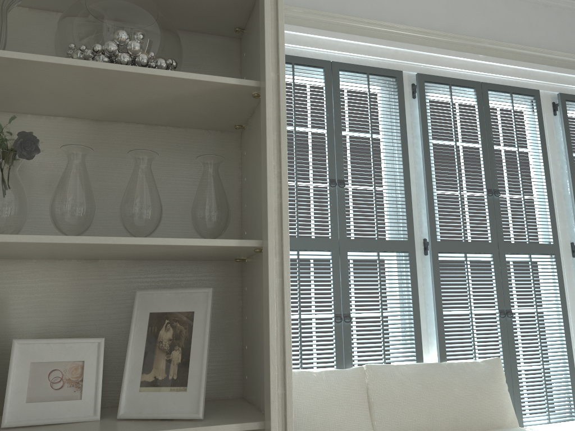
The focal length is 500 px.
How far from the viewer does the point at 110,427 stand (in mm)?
1079

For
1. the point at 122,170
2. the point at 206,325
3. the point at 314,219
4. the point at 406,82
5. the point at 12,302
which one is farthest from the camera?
the point at 406,82

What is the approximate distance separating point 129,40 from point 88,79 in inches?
5.4

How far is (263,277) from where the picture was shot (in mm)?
1169

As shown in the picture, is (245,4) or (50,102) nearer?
(50,102)

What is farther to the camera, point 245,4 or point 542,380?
point 542,380

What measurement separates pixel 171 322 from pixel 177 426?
0.83 ft

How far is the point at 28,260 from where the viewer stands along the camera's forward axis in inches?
52.3

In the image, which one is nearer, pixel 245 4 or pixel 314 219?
pixel 245 4

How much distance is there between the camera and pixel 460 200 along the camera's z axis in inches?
108

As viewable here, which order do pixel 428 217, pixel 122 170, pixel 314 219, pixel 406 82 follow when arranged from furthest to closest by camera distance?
pixel 406 82
pixel 428 217
pixel 314 219
pixel 122 170

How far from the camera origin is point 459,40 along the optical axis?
297 cm

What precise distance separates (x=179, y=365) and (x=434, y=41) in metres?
2.49

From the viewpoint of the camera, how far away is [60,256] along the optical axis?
1278 millimetres

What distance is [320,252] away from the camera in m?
2.55

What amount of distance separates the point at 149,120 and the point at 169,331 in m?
0.62

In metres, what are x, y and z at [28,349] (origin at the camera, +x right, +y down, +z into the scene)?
(-0.61, 0.32, 1.17)

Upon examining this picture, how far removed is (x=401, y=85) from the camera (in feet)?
9.10

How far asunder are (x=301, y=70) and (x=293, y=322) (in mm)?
1335

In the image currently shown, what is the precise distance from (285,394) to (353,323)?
1.50 m

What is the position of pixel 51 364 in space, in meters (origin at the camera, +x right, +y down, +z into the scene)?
(-0.56, 0.35, 1.18)

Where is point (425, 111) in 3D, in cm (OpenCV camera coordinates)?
(78, -58, 279)

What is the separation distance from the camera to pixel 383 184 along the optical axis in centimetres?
271
